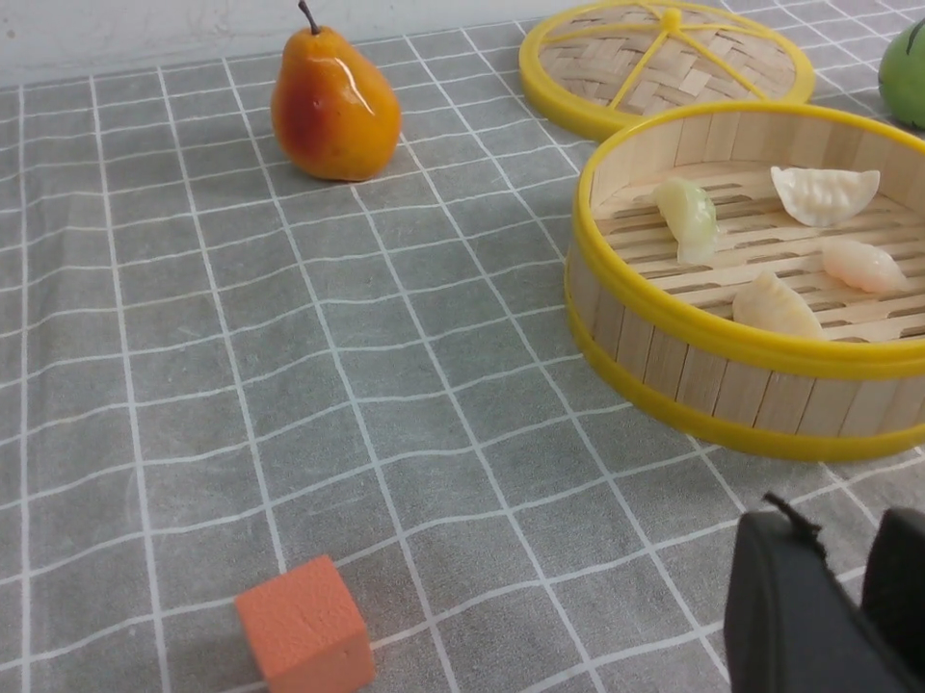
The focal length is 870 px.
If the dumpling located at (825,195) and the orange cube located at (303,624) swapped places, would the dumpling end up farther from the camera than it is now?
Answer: no
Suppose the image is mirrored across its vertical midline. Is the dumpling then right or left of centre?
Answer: left
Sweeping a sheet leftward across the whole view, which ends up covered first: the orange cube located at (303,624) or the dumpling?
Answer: the dumpling
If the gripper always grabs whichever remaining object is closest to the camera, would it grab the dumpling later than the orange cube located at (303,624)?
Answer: yes
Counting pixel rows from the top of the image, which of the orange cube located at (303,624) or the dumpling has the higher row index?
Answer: the orange cube
